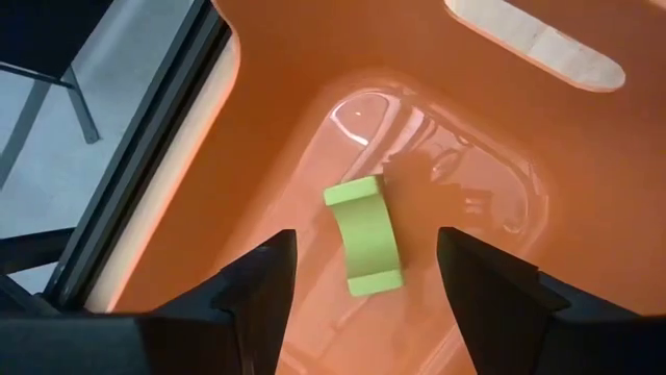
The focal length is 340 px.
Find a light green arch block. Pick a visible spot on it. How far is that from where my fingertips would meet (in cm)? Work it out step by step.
Where the fingertips would meet: at (367, 249), depth: about 11.0 cm
Light green arch block: at (364, 234), depth: about 18.6 cm
Ahead = object depth - fingertip depth = 18.6 - 11.0 = 7.6 cm
Right of the fingertips: about 0.6 cm
Down from the fingertips: about 0.5 cm
Straight-line distance = sqrt(ahead^2 + right^2 + down^2) = sqrt(7.6^2 + 0.6^2 + 0.5^2) = 7.6 cm
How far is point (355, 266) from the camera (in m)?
0.189
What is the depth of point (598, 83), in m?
0.178
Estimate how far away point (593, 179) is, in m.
0.147
